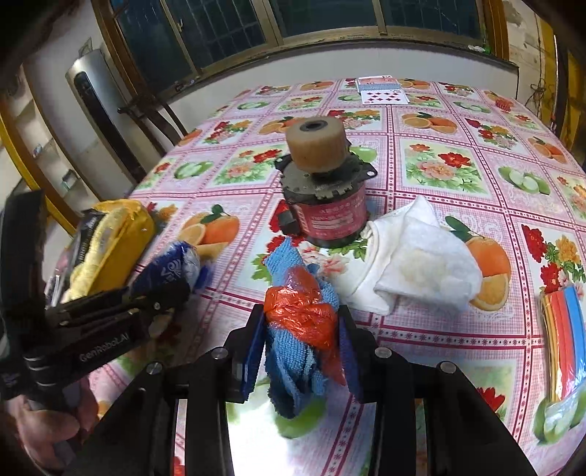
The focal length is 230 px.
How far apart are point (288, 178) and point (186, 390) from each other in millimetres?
136

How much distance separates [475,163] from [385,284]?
21.3cm

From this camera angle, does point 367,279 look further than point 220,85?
No

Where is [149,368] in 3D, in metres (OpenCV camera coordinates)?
(-0.055, 0.043, 0.062)

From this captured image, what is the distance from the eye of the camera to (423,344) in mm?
114

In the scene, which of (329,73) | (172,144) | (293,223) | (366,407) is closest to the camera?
(366,407)

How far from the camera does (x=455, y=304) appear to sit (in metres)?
0.097

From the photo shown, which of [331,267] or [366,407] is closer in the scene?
[366,407]

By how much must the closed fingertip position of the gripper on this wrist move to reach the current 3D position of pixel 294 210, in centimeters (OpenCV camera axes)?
(-0.4, -6.5, 2.4)

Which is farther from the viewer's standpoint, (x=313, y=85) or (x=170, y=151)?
(x=313, y=85)

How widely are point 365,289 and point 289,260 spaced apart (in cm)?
6.0

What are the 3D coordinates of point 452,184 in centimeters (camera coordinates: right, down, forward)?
(15.2, -6.7, 17.8)

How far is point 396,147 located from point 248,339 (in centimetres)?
25.7

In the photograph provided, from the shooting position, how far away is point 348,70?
0.899 m

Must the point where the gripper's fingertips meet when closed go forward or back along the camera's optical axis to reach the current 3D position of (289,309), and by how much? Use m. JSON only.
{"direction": "back", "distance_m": 0.026}

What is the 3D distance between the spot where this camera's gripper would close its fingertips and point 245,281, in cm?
6.4

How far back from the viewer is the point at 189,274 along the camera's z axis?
17.2 centimetres

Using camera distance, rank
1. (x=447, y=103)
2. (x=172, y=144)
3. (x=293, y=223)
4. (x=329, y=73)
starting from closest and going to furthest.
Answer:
(x=293, y=223)
(x=447, y=103)
(x=329, y=73)
(x=172, y=144)

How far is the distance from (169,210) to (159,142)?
1031 millimetres

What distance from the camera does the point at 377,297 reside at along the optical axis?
138 millimetres

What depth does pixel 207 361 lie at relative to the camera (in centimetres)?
7.1

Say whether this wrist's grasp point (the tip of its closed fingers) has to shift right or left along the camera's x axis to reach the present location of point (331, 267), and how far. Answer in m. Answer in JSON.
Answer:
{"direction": "right", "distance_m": 0.022}

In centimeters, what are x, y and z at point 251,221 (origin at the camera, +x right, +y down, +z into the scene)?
(-4.6, -3.0, 21.6)

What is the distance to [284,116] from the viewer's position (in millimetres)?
376

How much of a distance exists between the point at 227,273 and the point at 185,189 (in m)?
0.195

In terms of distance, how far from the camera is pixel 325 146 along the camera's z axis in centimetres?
10.3

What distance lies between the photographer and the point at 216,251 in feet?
0.669
